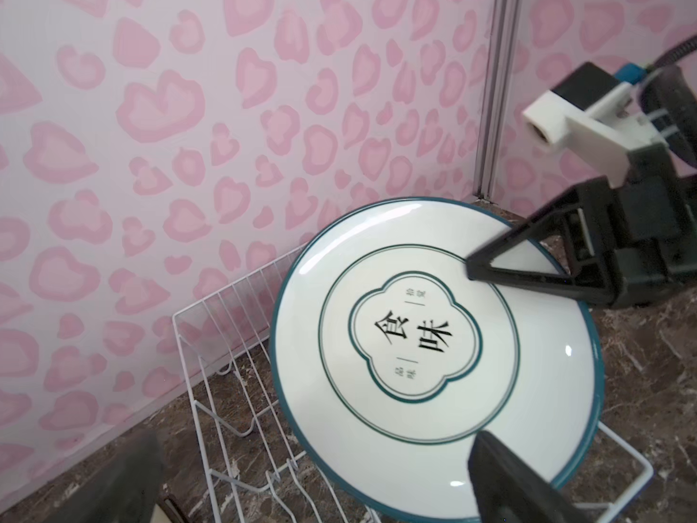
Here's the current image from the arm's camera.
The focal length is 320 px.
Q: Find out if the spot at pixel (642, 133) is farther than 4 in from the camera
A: Yes
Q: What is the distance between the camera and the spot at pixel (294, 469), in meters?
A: About 0.404 m
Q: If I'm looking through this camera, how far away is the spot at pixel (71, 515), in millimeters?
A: About 56 mm
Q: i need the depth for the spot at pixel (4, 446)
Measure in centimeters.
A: About 39.6 cm
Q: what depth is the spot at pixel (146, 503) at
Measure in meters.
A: About 0.078 m
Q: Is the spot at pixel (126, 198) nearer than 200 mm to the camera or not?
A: No
